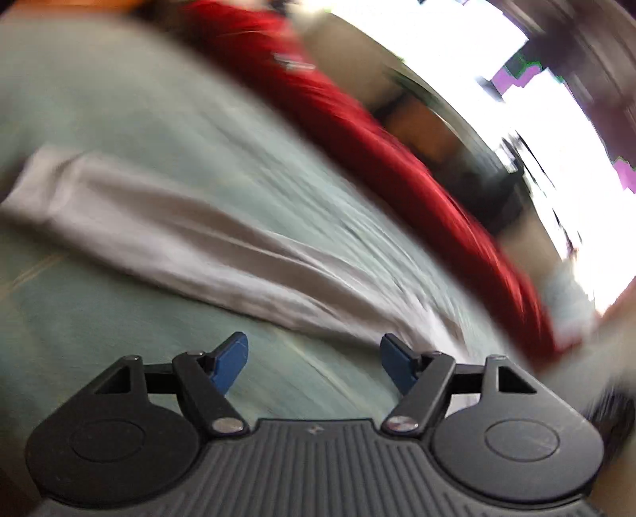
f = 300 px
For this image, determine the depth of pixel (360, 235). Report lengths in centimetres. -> 43 cm
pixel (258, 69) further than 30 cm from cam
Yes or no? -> yes
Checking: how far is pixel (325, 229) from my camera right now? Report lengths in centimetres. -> 37 cm
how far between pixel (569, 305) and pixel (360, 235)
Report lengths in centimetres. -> 262 cm
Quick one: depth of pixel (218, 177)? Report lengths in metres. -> 0.29 m
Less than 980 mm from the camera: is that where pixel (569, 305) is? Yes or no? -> no
